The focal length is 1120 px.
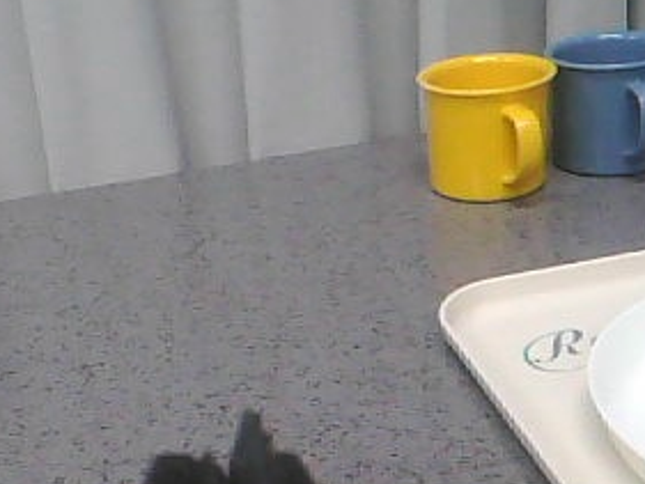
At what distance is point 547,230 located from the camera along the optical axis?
0.613 meters

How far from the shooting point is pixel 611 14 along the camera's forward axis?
2.579 ft

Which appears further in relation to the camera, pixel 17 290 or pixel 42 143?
pixel 42 143

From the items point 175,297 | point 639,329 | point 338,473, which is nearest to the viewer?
point 338,473

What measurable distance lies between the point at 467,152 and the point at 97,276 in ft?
0.720

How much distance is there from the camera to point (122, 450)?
0.448 metres

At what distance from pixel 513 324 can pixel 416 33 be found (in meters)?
0.315

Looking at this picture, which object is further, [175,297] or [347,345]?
[175,297]

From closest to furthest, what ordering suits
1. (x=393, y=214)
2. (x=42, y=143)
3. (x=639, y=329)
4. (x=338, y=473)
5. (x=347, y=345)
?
(x=338, y=473), (x=639, y=329), (x=347, y=345), (x=393, y=214), (x=42, y=143)

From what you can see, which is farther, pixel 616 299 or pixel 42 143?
pixel 42 143

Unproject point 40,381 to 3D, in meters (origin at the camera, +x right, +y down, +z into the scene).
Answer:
(-0.129, 0.064, 0.506)

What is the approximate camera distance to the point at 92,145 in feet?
2.415

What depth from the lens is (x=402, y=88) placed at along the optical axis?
30.89 inches

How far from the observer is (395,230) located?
2.072 feet

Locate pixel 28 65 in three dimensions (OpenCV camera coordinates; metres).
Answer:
(-0.190, -0.114, 0.719)

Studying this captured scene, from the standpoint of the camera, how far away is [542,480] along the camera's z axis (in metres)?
0.408

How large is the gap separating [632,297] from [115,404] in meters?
0.238

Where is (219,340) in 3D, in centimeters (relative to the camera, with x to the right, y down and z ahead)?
(-4.9, 4.7, 52.9)

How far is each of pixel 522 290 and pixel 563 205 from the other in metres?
0.127

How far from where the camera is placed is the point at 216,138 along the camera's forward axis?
30.22 inches

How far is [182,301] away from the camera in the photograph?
572 mm

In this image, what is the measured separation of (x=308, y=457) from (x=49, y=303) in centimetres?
21.1

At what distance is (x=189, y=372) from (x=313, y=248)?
139mm
